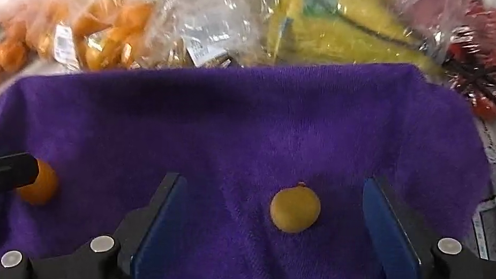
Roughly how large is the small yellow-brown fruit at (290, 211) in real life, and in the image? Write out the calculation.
True size ≈ 2.7 cm
Edges: (271, 221), (318, 197)
Size in the image = √((318 − 271)² + (221 − 197)²) = 53 px
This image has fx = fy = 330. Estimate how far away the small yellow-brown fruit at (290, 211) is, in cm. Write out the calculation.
Depth = focal length × true size ÷ size in the image = 330 × 2.7 ÷ 53 = 16.8 cm
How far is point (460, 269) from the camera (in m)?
0.06
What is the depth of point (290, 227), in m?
0.16
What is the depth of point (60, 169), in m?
0.21
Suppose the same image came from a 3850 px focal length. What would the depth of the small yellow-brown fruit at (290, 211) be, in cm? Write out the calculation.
Depth = focal length × true size ÷ size in the image = 3850 × 2.7 ÷ 53 = 196.1 cm
